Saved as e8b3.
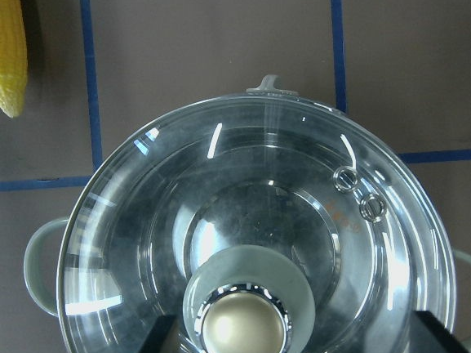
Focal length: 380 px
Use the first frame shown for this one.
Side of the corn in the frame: left.
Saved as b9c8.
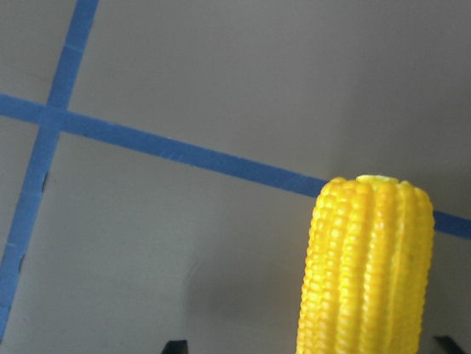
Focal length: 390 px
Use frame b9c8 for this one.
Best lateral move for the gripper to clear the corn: left.
